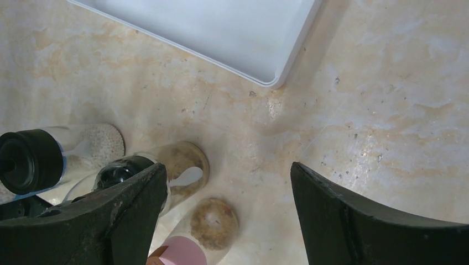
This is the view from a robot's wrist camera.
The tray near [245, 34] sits 0.162 m from the gripper's fingertips.
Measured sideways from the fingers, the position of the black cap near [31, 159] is 0.180 m to the left.
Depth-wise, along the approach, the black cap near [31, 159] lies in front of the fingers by 0.041 m.
